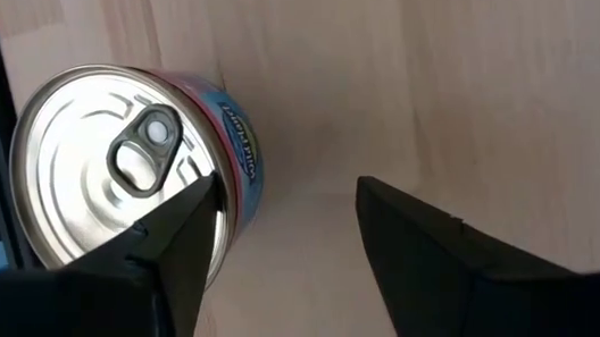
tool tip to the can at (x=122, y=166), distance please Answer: 2.0 inches
